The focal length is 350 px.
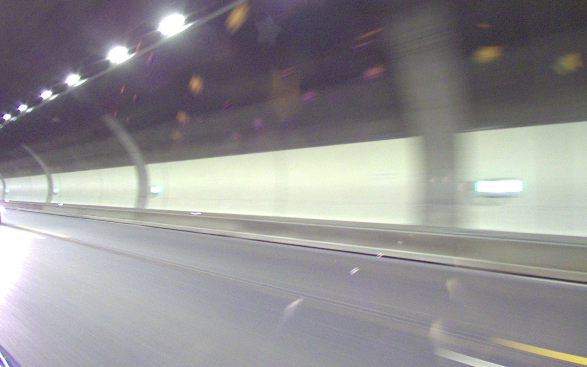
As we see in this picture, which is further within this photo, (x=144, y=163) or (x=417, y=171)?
(x=144, y=163)

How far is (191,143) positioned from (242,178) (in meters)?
4.12

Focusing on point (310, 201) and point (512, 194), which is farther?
point (310, 201)

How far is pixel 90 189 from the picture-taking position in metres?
30.2

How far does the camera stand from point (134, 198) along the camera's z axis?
81.5 feet

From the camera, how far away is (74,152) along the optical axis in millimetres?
29689

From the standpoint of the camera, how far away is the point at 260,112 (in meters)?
15.4

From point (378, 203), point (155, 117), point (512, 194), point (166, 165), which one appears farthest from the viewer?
point (166, 165)

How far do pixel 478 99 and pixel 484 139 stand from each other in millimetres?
1227

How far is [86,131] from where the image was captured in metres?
25.5

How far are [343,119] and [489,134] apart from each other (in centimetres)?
490

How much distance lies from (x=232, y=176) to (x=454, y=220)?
10949 mm

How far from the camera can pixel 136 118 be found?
2082 centimetres

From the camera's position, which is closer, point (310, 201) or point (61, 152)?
point (310, 201)

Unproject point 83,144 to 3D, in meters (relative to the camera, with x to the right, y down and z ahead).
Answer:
(-16.83, -3.07, 27.52)

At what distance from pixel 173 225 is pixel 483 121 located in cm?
1050

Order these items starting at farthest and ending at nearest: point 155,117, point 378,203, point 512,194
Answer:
point 155,117 → point 378,203 → point 512,194

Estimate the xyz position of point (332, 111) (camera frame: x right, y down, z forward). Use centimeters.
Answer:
(148, -266, 1350)

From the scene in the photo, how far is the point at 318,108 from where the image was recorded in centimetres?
1376

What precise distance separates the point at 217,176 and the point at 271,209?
14.7ft

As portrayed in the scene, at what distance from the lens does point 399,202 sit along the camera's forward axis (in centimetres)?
1264

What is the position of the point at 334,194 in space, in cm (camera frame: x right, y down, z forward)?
(164, 45, 1439)

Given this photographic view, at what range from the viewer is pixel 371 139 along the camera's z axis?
43.1 feet
